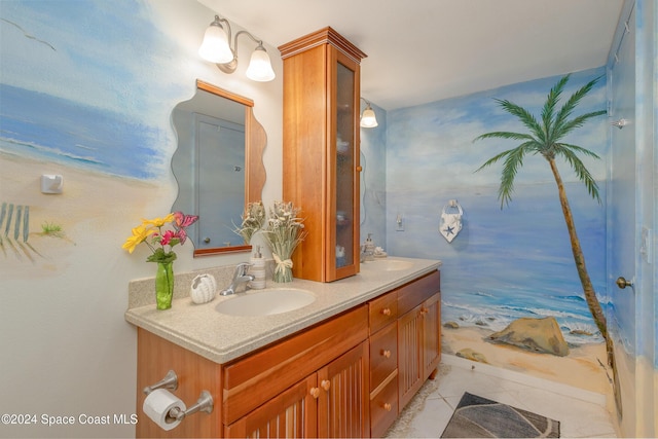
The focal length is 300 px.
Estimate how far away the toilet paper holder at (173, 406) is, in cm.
88.4
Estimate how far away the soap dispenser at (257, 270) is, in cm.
157.3
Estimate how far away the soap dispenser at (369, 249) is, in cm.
251.6
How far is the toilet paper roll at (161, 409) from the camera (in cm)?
85.7
